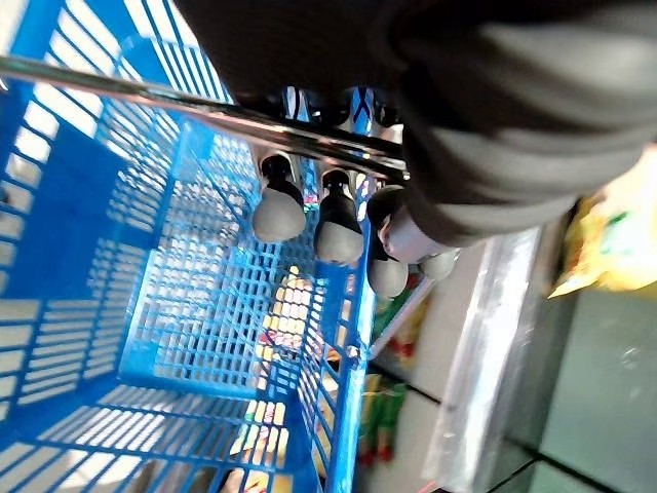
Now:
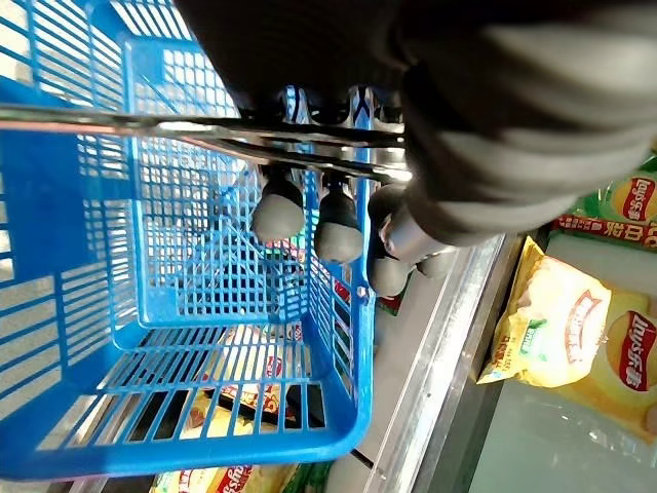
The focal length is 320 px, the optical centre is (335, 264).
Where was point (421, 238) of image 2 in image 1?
on the gripper
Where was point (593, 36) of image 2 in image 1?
on the gripper
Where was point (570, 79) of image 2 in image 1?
on the gripper
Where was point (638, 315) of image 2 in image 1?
out of view
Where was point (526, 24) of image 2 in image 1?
on the gripper
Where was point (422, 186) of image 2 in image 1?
on the gripper
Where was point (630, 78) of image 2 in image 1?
on the gripper
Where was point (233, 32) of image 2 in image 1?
on the gripper
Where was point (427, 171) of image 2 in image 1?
on the gripper
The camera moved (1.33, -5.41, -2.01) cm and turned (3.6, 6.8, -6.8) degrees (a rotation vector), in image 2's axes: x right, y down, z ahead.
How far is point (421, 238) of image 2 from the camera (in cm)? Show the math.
In image 1: it moves with the camera, so can't triangulate
Depth by eye ~ 9.2 cm
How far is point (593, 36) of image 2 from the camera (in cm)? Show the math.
In image 1: it moves with the camera, so can't triangulate
Depth by eye ~ 3.6 cm
